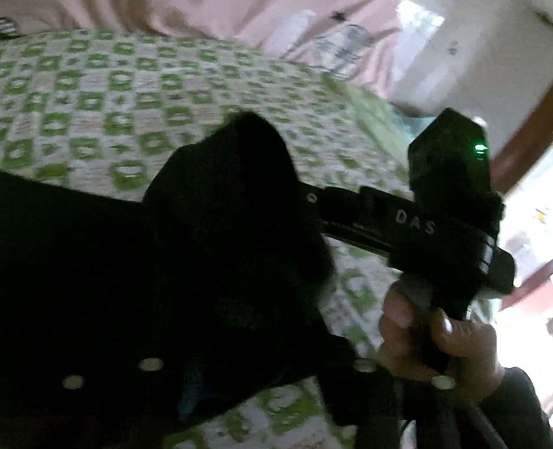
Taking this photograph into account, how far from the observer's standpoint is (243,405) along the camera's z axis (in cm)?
15.2

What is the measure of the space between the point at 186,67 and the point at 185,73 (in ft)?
0.08

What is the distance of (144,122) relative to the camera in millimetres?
286

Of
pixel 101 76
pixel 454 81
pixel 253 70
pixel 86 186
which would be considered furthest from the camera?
pixel 454 81

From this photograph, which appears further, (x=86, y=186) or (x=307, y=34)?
(x=307, y=34)

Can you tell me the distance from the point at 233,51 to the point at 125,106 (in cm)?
31.9

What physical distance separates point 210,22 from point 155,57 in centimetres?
16.5

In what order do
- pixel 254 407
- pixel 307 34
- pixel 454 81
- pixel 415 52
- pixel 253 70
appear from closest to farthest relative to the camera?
pixel 254 407
pixel 253 70
pixel 307 34
pixel 415 52
pixel 454 81

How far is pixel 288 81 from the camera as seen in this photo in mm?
529

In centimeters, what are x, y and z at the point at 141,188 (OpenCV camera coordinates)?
(-12.2, -3.5, 22.5)

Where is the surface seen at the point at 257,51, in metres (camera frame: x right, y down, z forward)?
(-0.038, -0.407, 0.546)

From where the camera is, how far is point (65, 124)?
222 millimetres

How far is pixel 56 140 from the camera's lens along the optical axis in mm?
205

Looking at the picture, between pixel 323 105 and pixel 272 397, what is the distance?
20.66 inches

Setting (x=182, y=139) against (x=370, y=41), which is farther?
(x=370, y=41)

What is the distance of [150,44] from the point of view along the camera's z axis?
1.239ft

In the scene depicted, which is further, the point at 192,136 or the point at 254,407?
the point at 192,136

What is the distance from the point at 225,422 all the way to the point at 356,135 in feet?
1.69

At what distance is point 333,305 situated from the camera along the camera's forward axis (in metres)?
0.26

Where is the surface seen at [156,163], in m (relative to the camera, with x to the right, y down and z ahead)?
(-0.122, -0.064, 0.255)

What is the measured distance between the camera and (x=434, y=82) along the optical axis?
3.900ft

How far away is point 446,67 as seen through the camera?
1123 millimetres

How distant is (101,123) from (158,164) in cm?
9.8
